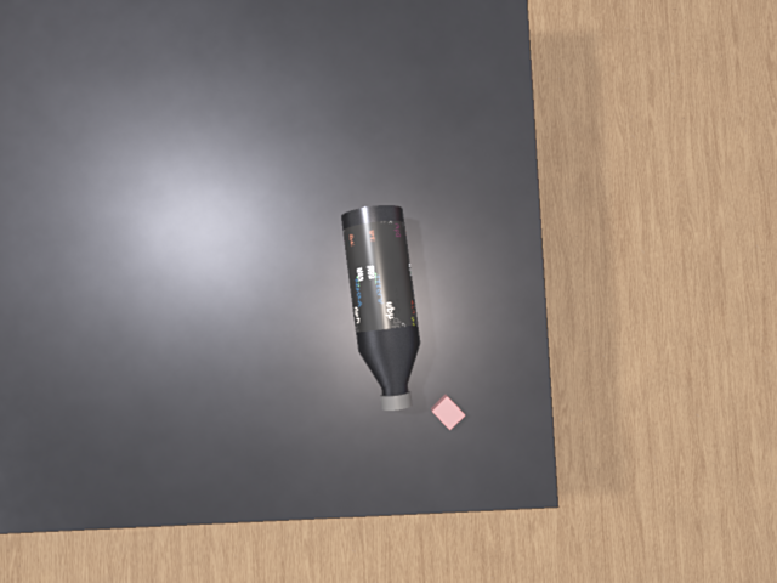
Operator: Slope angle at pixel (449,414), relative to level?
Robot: 0°
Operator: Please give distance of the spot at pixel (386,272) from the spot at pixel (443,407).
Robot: 15.0 centimetres
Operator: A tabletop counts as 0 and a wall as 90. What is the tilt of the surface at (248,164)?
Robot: 0°
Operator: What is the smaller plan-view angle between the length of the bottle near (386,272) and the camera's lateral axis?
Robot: 83°
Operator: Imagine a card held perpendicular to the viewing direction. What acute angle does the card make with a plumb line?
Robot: 87°
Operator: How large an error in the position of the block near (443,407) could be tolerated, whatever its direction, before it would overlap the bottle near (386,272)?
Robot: 2.5 centimetres
